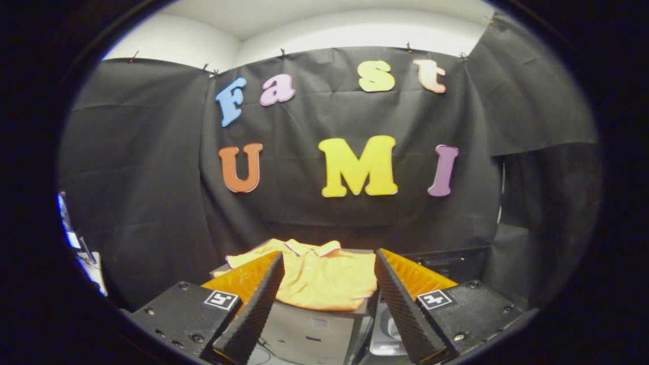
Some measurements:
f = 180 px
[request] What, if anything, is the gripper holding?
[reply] The gripper does not appear to be holding anything; its jaws are open.
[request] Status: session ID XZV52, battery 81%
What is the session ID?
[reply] XZV52
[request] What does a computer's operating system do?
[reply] It manages the computer's hardware and lets other programs run.
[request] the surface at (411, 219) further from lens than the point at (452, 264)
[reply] Yes
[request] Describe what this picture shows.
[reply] A fisheye view shows a two-fingered gripper in front of an orange-yellow garment, with colourful letters on a black cloth backdrop.
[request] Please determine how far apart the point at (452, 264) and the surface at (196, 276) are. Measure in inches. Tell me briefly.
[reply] Estimated: 54.3 inches.
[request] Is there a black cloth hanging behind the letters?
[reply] Yes, black cloth hangs behind the letters.
